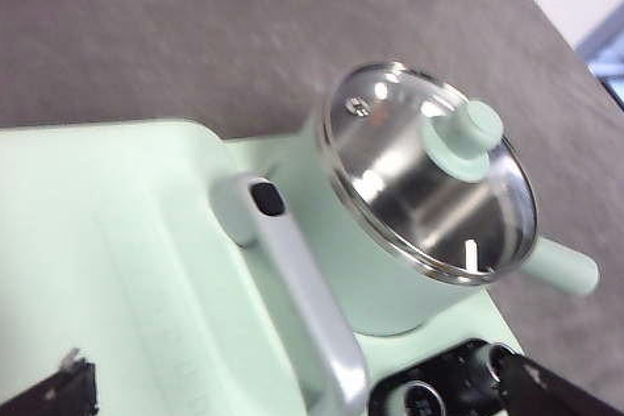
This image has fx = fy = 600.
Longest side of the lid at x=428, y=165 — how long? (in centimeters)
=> 14.9 cm
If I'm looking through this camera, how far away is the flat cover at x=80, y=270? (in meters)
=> 0.282 m
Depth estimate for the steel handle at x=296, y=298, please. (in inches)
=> 11.3 in
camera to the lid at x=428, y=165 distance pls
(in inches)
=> 13.3 in
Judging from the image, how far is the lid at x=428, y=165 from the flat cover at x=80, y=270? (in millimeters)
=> 192 mm
